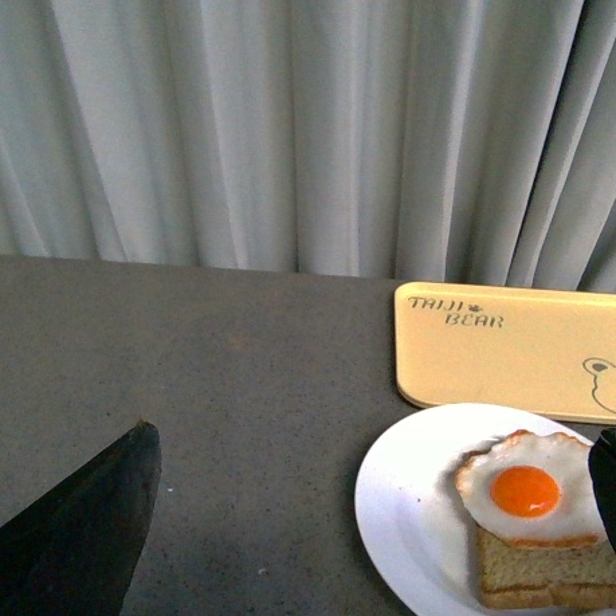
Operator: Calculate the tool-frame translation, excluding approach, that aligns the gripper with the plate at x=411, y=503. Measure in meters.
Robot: 0.054 m right, then 0.228 m down
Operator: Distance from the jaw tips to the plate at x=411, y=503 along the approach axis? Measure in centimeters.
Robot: approx. 19.0 cm
